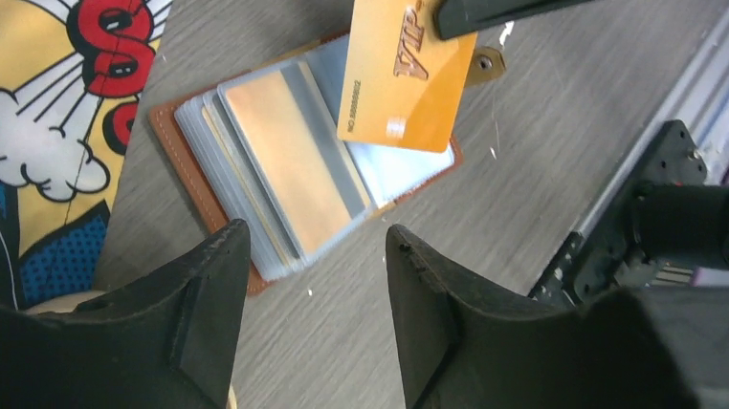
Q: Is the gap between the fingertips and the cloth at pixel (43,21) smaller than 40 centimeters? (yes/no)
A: yes
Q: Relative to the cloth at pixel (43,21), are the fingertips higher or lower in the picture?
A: lower
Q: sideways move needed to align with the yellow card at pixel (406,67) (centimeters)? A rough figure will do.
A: 4 centimeters to the right
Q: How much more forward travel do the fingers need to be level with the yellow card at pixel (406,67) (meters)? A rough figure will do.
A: 0.07 meters
